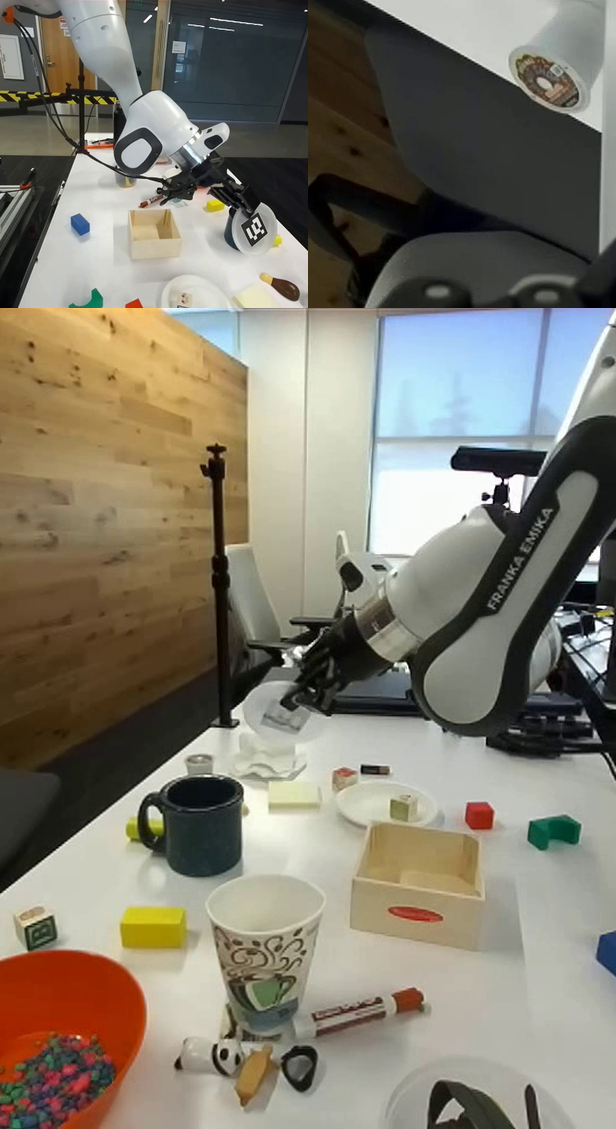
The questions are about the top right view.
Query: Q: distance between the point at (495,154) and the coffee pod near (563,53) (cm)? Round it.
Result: 80
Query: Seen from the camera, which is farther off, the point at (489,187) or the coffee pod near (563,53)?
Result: point at (489,187)
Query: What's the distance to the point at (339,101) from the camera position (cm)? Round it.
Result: 227
